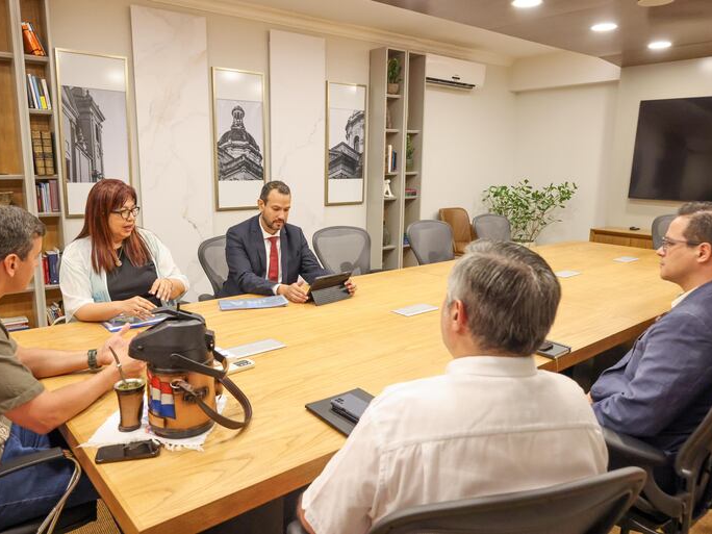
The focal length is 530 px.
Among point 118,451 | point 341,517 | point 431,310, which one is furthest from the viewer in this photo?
point 431,310

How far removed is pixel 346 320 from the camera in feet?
7.43

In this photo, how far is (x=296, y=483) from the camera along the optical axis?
3.83 feet

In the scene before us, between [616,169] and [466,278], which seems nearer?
[466,278]

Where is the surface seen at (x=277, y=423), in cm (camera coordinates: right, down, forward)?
(-20, 40, 134)

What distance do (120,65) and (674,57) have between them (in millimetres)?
5368

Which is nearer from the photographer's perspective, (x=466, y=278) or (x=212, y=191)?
(x=466, y=278)

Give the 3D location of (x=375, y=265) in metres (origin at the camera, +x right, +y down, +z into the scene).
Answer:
(0.21, -0.01, 5.94)

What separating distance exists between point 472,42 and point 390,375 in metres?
5.45

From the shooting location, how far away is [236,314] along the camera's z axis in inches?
91.3

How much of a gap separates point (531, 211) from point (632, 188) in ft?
3.81

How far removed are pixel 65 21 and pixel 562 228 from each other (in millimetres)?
5909

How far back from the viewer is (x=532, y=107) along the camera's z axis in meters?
7.13

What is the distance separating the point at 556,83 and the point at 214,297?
17.8ft

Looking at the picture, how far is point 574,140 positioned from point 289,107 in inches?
147

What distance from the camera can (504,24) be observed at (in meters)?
4.15

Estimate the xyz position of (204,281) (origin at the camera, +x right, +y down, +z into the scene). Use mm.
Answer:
(-1416, 136, 4879)

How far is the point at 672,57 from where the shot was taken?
5.54m

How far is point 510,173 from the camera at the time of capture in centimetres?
744

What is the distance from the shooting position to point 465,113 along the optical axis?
22.0 feet

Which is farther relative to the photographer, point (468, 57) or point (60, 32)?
point (468, 57)

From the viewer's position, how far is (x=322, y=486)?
909mm

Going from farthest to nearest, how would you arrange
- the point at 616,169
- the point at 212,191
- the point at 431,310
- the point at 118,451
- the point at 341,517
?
the point at 616,169 > the point at 212,191 > the point at 431,310 > the point at 118,451 > the point at 341,517
